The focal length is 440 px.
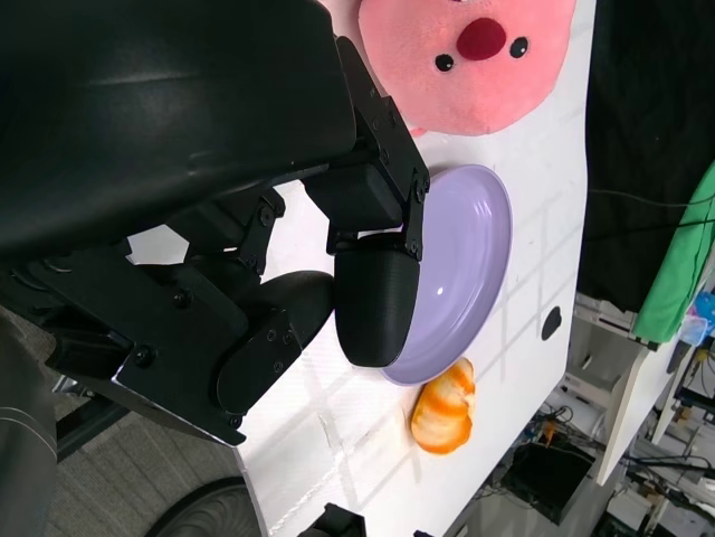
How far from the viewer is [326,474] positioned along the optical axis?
15.79 inches

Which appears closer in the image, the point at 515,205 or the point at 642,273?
the point at 515,205

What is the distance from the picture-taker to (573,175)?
0.576 meters

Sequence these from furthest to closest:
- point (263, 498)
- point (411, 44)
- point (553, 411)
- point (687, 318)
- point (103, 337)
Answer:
point (553, 411) → point (687, 318) → point (263, 498) → point (411, 44) → point (103, 337)

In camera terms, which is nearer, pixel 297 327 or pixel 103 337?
pixel 103 337

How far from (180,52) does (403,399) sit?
17.02 inches

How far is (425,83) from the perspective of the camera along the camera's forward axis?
0.807 feet

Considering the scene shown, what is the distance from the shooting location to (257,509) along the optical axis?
354mm

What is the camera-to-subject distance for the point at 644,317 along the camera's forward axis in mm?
947

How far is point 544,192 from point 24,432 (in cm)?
57.5

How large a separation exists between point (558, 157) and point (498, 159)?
5.33 inches

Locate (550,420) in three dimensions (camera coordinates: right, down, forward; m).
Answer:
(1.042, 0.847, 2.463)

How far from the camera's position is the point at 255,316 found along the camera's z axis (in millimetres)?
105

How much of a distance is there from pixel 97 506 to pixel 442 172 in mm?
1141

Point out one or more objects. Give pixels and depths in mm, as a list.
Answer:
- green cloth (682, 263): 846 mm

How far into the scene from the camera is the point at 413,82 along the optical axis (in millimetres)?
248

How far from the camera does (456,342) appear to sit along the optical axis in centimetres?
45.1

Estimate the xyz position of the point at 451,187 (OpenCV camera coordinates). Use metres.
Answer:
(0.076, -0.070, 0.383)
